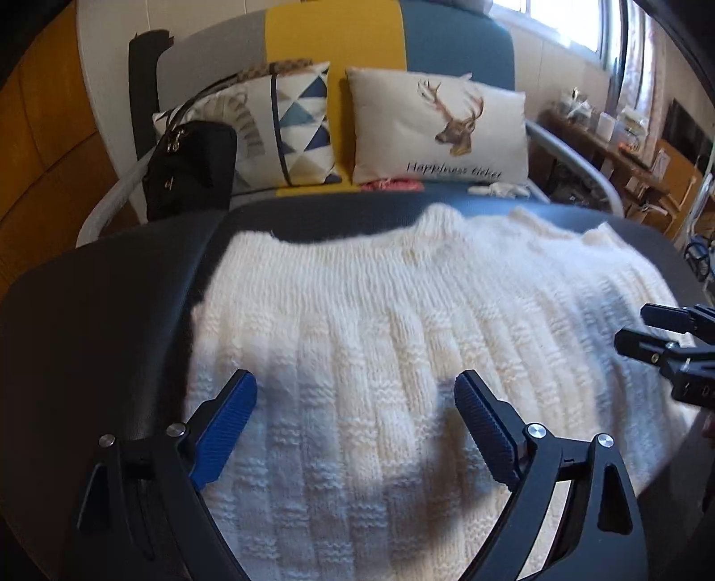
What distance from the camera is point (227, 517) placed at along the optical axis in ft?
0.246

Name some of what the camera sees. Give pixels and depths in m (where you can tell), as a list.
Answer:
- white knitted sweater (402,357): 0.121 m
- black bag (192,170): 0.476 m
- triangle-patterned cushion (286,130): 0.532 m
- dark worktop (111,322)

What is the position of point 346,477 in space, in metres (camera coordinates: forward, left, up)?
(0.089, 0.002, -0.069)

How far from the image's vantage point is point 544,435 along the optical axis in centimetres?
6.1

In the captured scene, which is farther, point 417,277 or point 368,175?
point 368,175

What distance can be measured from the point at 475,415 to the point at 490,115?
74.5 cm

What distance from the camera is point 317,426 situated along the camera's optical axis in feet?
0.336

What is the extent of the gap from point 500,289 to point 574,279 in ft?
0.233

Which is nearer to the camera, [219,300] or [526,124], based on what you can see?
[219,300]

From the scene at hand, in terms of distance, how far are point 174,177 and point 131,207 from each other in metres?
0.860

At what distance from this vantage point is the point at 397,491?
85 mm

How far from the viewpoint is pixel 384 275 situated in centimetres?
15.9

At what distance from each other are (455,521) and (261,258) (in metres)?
0.172

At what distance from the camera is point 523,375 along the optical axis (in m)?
0.108

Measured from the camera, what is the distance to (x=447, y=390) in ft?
0.352

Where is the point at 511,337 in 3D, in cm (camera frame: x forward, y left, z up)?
(12.3, -8.1, -2.0)

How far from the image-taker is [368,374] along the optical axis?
4.57 inches

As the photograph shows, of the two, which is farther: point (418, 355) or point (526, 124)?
point (526, 124)
